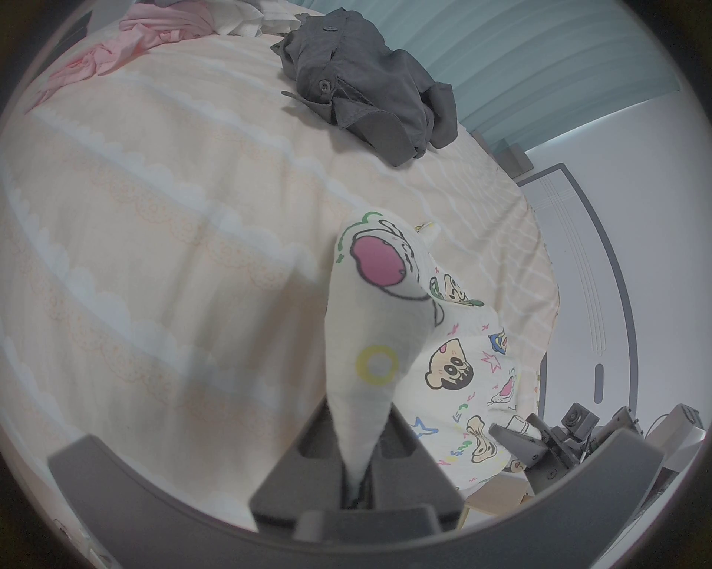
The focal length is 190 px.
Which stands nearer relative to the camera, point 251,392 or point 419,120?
point 251,392

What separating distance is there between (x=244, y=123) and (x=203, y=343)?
16.4 centimetres

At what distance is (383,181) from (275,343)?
0.184m

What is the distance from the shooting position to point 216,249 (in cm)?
9.1

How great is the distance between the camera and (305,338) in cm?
11.0

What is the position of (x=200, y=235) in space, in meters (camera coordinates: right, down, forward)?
(-0.086, -0.027, 0.087)

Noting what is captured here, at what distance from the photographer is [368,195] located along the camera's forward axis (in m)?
0.169

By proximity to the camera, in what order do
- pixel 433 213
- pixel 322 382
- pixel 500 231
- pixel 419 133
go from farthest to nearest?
pixel 500 231
pixel 433 213
pixel 419 133
pixel 322 382

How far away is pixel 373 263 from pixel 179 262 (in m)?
0.100

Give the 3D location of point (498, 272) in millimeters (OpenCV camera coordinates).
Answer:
(300, -26, 347)

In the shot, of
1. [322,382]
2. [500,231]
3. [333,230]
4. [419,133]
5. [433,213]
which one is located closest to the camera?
[322,382]

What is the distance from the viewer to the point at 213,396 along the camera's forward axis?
0.074 meters

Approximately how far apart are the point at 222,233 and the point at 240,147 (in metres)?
0.072

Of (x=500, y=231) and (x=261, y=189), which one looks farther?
(x=500, y=231)

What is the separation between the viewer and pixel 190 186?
86 mm

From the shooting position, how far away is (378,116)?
0.139m

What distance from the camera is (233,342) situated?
8.7 cm

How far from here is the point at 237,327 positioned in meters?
0.090

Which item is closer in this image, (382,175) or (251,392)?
(251,392)

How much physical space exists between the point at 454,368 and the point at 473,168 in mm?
669

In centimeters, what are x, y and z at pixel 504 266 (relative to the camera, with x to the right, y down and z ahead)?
(34.5, -4.3, 37.8)

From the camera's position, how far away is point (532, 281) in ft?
1.473

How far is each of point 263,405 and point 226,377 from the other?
0.97 inches
